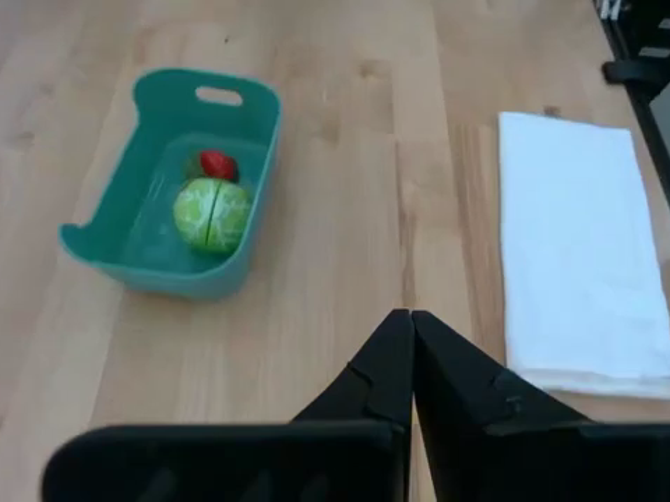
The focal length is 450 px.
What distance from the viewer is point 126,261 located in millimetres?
315

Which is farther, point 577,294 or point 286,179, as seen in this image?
point 286,179

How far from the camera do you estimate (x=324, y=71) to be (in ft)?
1.342

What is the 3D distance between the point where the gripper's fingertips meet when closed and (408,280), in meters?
0.211

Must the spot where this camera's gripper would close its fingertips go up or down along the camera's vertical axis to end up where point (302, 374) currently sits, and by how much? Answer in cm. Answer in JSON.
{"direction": "down", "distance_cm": 5.7}

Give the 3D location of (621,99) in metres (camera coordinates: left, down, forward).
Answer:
(-0.274, -0.145, 0.408)

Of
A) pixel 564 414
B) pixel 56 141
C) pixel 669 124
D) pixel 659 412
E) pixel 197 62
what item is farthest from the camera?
pixel 669 124

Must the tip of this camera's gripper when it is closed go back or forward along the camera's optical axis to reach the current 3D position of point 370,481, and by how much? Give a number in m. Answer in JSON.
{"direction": "back", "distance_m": 0.072}

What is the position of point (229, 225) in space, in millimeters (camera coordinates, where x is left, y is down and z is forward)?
(65, -16, 291)

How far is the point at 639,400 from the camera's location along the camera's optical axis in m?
0.280

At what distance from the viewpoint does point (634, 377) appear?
27.1 cm

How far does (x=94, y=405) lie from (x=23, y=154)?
205mm

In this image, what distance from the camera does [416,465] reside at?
26.2 centimetres

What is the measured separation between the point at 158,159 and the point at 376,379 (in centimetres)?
32.1

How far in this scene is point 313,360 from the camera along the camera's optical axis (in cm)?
29.0

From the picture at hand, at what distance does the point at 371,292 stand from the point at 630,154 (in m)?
0.258

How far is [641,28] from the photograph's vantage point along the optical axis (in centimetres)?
56.8

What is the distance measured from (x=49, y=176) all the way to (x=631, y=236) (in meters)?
0.437

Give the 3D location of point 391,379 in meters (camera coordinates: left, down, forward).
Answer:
(-0.009, 0.020, 0.070)

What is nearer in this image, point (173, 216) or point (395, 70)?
point (173, 216)

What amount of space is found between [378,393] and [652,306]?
0.318 meters

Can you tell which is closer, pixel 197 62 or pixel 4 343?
pixel 4 343

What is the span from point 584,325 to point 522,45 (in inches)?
11.64

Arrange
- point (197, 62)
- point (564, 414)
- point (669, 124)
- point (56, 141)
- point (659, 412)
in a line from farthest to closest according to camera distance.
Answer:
1. point (669, 124)
2. point (197, 62)
3. point (56, 141)
4. point (659, 412)
5. point (564, 414)

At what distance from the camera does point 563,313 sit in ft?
0.973

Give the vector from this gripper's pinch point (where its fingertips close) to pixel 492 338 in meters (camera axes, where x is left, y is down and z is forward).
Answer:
(-0.087, 0.039, 0.190)

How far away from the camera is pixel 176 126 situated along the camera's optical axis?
1.147 ft
